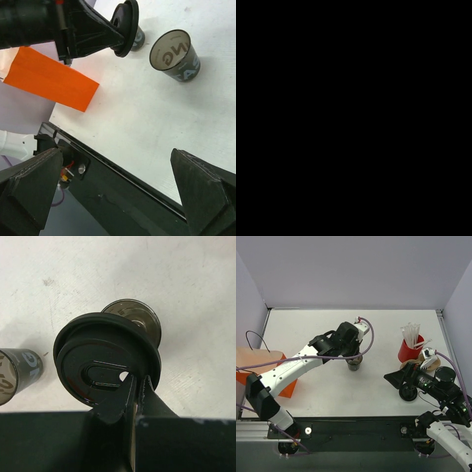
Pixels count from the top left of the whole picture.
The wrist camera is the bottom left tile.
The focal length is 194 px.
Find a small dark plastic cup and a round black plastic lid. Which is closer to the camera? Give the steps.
Small dark plastic cup: at (135, 314), depth ≈ 25.0 cm
Round black plastic lid: at (102, 359), depth ≈ 13.8 cm
Comparison: 13.8 < 25.0
Closer: round black plastic lid
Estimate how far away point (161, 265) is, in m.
0.328
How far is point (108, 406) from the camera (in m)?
0.084
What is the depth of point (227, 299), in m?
0.329
